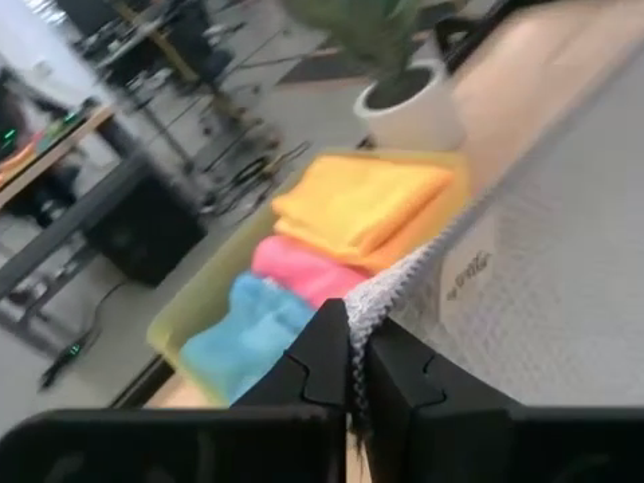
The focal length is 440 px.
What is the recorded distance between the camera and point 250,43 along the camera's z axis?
149.31 inches

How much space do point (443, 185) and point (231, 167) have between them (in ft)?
9.206

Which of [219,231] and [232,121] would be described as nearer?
[219,231]

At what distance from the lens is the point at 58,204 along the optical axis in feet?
8.739

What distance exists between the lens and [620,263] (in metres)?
0.289

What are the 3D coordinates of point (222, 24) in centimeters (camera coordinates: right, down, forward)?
(-84.1, -181.5, 361.5)

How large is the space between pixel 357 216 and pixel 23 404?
2.730 m

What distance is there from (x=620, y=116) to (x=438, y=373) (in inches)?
16.45

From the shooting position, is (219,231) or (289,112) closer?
(219,231)

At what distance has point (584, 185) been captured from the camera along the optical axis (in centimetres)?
35.0

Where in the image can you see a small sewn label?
[464, 273]

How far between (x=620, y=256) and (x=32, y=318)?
2.924m

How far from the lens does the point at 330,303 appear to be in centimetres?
10.3

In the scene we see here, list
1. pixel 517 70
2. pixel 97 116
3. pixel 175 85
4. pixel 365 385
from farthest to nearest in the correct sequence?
pixel 175 85
pixel 97 116
pixel 517 70
pixel 365 385

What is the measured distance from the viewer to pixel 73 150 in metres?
2.680

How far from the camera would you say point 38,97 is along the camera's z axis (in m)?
2.590

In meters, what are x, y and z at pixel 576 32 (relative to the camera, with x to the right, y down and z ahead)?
(0.295, -0.242, 0.512)

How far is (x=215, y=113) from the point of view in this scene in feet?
10.746
